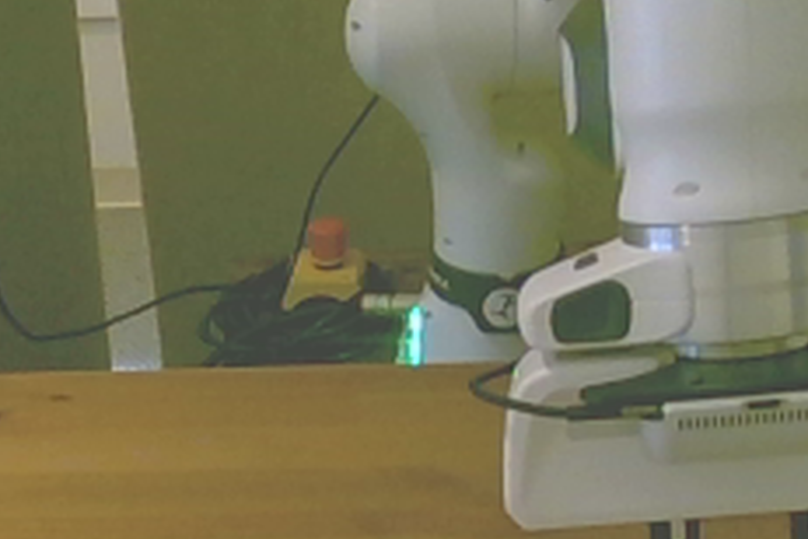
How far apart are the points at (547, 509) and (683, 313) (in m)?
0.104
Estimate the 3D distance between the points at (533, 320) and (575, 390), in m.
0.039
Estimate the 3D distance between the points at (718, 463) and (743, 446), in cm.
1.2
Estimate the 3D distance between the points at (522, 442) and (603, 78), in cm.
15.2
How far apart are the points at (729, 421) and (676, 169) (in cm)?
10.7
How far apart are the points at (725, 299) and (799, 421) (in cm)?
7.0
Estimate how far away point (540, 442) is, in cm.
57.5
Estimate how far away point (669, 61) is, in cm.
50.3
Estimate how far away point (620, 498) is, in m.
0.577
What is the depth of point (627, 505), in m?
0.578
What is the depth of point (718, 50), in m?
0.494
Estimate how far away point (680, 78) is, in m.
0.503
